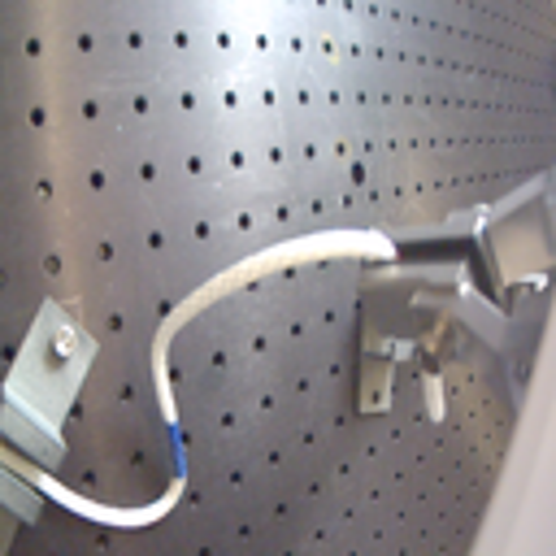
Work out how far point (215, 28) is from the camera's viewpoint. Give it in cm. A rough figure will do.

22

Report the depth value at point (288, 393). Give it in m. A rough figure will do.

0.25

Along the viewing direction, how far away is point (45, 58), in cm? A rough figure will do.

17

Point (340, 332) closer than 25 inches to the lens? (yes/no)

Yes.

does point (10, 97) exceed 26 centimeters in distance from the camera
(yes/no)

No.

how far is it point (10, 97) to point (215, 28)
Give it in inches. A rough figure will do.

4

